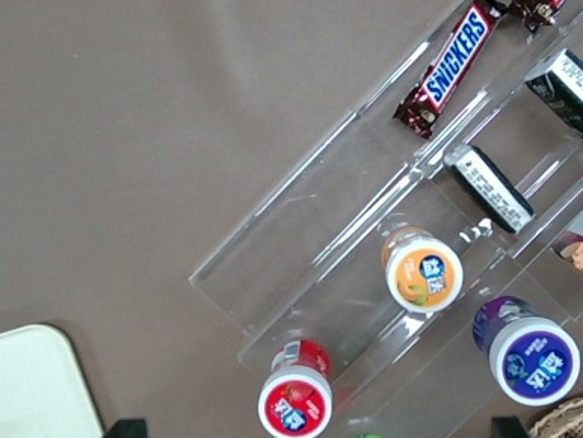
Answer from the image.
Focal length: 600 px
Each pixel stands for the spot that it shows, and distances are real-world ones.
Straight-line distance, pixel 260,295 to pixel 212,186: 113 mm.
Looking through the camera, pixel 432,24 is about 540 mm away.
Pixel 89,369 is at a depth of 603 mm.
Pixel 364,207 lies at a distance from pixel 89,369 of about 305 mm.
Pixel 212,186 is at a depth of 572 mm.
